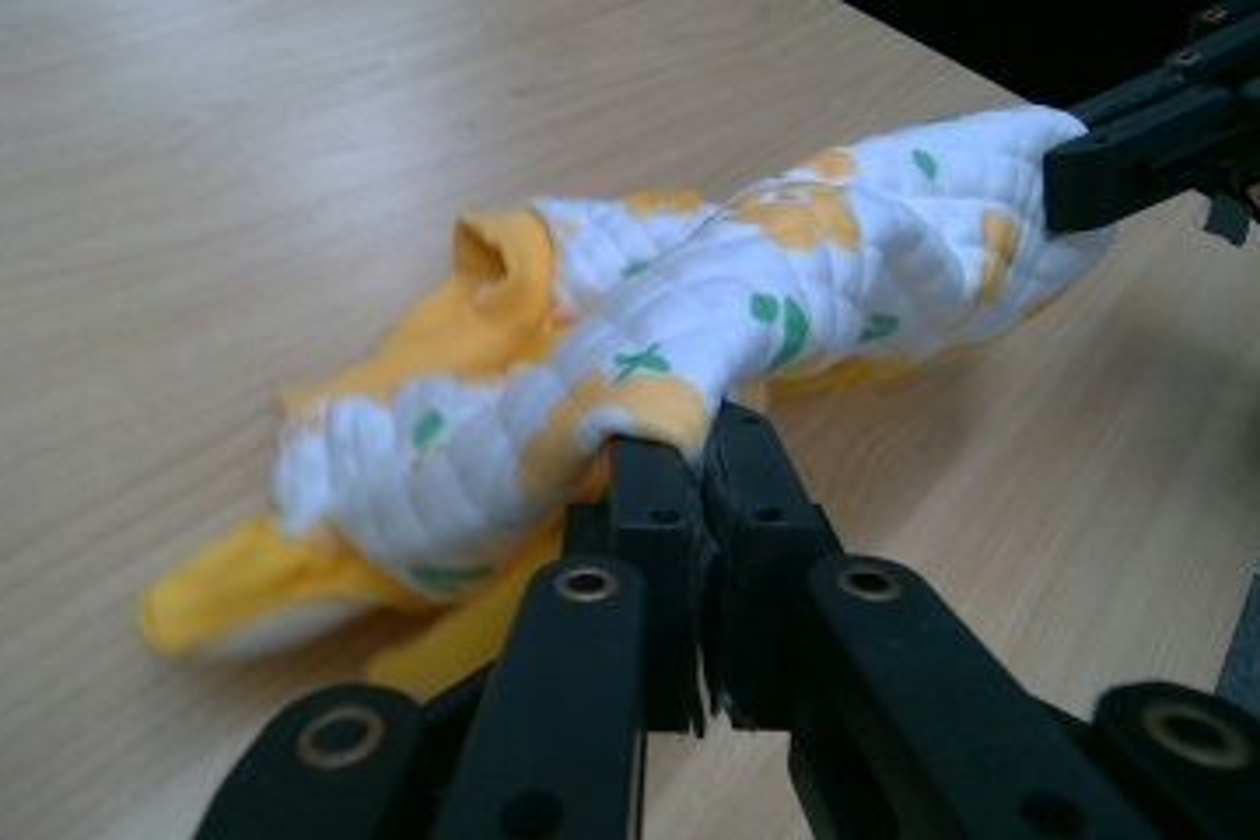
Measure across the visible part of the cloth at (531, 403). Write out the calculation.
Physical span ≈ 23.3 cm
Edges: (153, 642), (993, 112)
Span in pixels = √((993 - 153)² + (642 - 112)²) = 993 px
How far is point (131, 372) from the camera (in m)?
0.233
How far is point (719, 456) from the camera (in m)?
0.094
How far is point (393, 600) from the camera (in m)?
0.174
